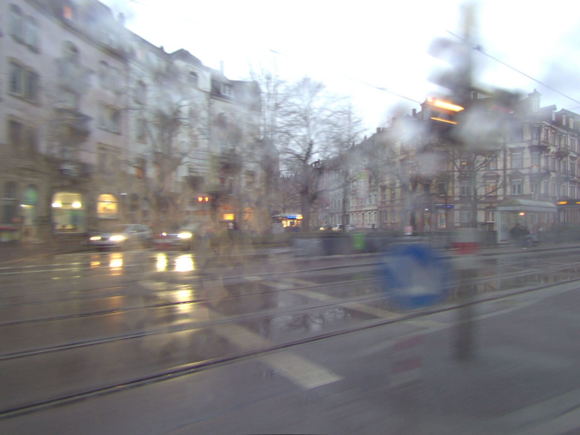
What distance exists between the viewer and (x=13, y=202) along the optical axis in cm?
2186

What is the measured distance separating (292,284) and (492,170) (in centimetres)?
4948

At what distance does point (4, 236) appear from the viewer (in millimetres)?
19592

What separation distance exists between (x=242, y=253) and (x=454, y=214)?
18368 millimetres

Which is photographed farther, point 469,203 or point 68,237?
point 68,237

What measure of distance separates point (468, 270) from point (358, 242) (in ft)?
3.24

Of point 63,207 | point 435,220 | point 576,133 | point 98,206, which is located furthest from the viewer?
point 576,133

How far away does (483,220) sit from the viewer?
3.61 m

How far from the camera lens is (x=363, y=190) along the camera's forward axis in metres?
14.4

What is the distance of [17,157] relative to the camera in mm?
21986

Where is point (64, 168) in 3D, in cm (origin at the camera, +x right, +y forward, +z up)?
(-1639, 2584, 339)

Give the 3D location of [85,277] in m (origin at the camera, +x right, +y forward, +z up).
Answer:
(-5.23, 9.09, -1.47)

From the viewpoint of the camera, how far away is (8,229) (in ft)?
65.1

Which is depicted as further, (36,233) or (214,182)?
(36,233)

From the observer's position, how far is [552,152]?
175 ft

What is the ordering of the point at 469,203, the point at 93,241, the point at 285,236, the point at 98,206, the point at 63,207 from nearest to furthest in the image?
the point at 469,203 < the point at 93,241 < the point at 285,236 < the point at 63,207 < the point at 98,206

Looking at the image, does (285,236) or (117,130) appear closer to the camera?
(285,236)

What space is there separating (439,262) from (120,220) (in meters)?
32.1

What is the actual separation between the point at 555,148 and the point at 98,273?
207 feet

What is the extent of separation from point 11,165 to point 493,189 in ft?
182

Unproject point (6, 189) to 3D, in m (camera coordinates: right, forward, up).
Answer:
(-17.57, 22.00, 1.66)

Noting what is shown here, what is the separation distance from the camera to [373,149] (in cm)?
2887

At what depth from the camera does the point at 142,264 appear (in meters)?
9.44
